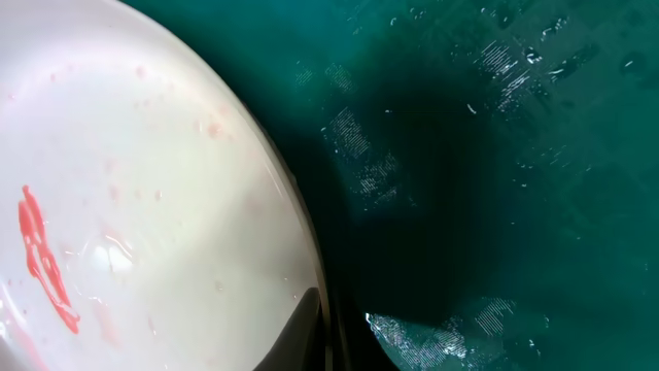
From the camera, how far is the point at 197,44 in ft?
0.331

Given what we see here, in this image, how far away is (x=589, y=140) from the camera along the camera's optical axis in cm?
7.6

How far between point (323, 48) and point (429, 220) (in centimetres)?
5.5

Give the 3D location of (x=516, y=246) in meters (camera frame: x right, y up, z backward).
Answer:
(0.049, -0.016, -0.085)

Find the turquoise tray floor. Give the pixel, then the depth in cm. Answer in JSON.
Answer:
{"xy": [515, 123], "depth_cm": 8.0}

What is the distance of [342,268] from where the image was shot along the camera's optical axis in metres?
0.100

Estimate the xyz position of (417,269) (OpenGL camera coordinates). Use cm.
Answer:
(2.6, -2.4, -9.4)

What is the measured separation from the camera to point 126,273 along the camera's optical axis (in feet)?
0.391

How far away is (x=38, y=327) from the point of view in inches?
5.52

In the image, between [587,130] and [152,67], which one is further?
[152,67]

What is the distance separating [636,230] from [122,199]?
147mm

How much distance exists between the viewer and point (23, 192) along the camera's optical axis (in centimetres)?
13.0

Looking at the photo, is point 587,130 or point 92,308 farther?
point 92,308

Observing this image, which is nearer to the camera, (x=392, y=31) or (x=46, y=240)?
(x=392, y=31)

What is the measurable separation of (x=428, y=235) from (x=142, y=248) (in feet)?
0.312

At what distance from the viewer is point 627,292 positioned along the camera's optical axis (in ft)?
0.260

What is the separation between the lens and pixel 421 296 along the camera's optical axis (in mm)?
95

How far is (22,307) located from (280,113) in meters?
0.148
